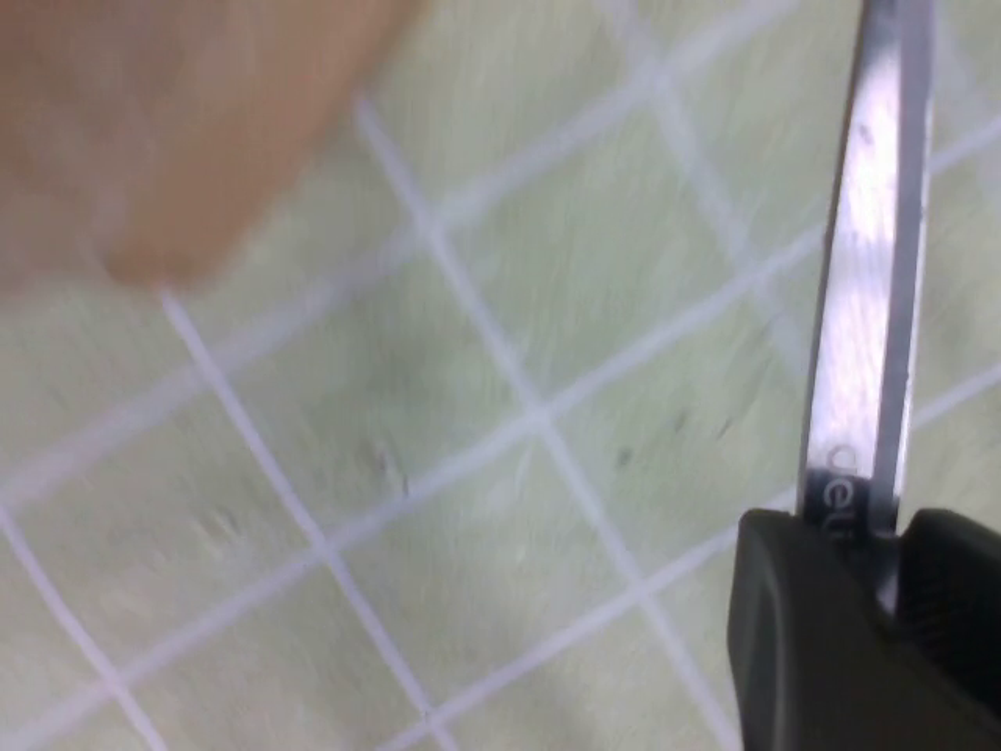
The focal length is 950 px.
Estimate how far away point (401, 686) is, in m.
0.19
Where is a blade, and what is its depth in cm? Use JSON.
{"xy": [873, 258], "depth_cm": 11.1}
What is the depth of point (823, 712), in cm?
6.8
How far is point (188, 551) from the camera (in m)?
0.19
